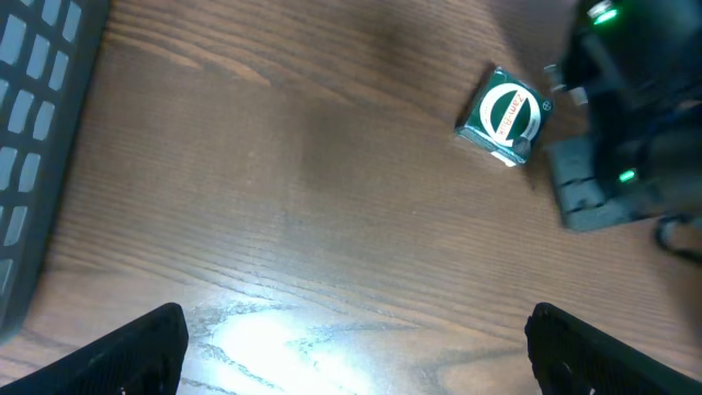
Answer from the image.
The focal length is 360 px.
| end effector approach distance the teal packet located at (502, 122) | 23.6 centimetres |
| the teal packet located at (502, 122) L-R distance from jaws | right 12.9 centimetres |
